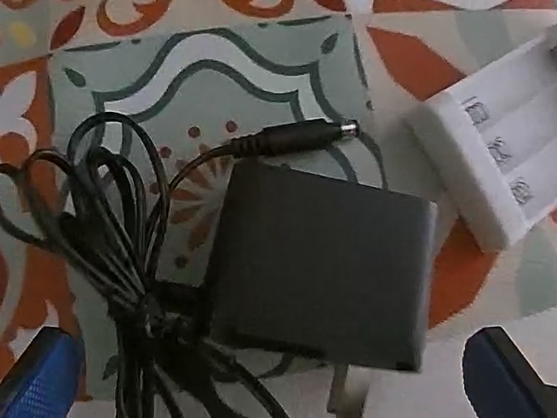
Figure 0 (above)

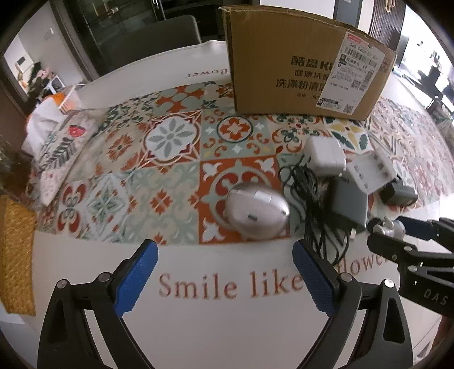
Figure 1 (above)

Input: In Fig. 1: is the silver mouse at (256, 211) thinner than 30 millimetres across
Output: no
